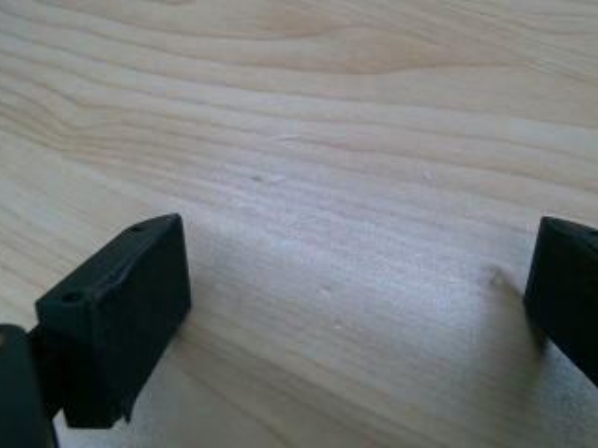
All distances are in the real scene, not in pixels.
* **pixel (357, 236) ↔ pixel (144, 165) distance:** 6 cm
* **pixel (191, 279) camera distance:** 10 cm
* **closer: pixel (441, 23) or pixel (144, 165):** pixel (144, 165)
